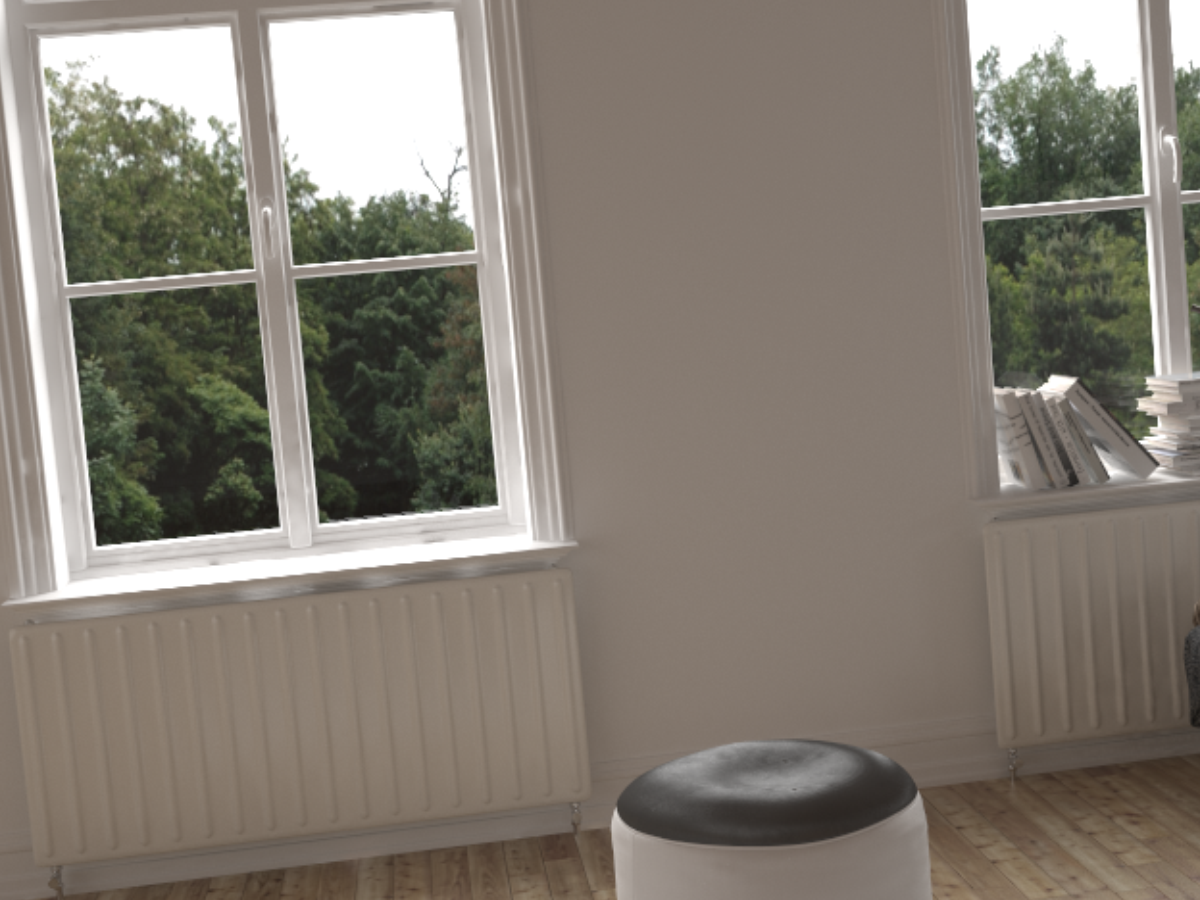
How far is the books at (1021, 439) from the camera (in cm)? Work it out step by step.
Edge pixels: (995, 387), (1034, 490)
Real span ~ 26.2 cm
Apparent span = sqrt((1034 - 995)**2 + (490 - 387)**2) = 110 px
Focal length ~ 1710 px
Distance from the camera = focal length * real span / apparent span = 1710 * 26.2 / 110 = 407.3 cm
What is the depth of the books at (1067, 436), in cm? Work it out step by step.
Edge pixels: (1045, 390), (1084, 482)
Real span ~ 23.9 cm
Apparent span = sqrt((1084 - 1045)**2 + (482 - 390)**2) = 100 px
Distance from the camera = focal length * real span / apparent span = 1710 * 23.9 / 100 = 408.7 cm
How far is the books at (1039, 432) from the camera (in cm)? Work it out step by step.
Edge pixels: (1017, 389), (1059, 487)
Real span ~ 25.3 cm
Apparent span = sqrt((1059 - 1017)**2 + (487 - 389)**2) = 107 px
Distance from the camera = focal length * real span / apparent span = 1710 * 25.3 / 107 = 404.3 cm
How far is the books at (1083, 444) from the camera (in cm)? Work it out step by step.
Edge pixels: (1053, 395), (1098, 483)
Real span ~ 23.4 cm
Apparent span = sqrt((1098 - 1053)**2 + (483 - 395)**2) = 99 px
Distance from the camera = focal length * real span / apparent span = 1710 * 23.4 / 99 = 404.2 cm
